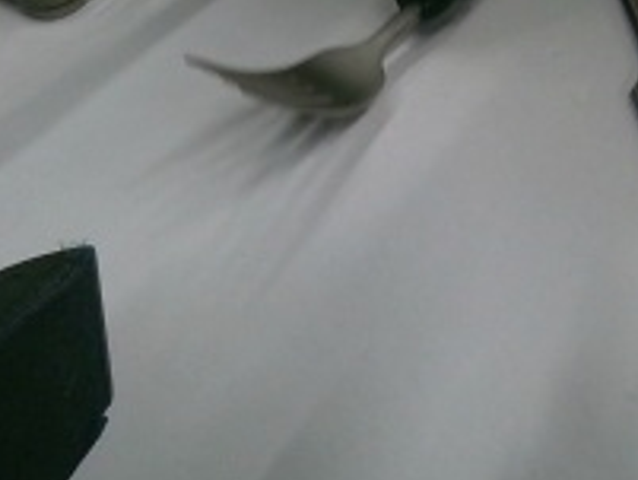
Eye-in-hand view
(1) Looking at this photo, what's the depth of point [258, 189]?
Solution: 174 mm
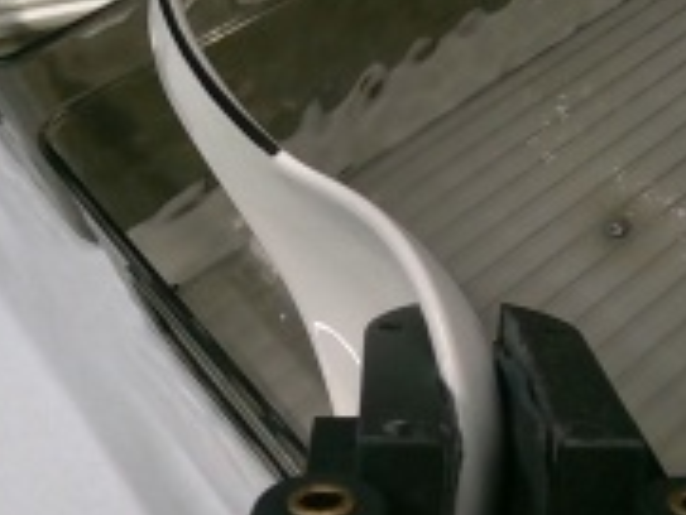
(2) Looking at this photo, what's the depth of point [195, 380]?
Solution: 236 mm
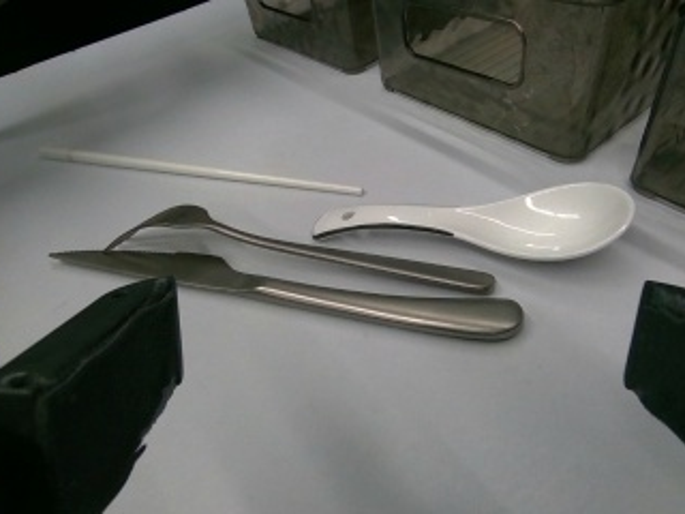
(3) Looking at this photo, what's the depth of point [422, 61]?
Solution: 269 mm
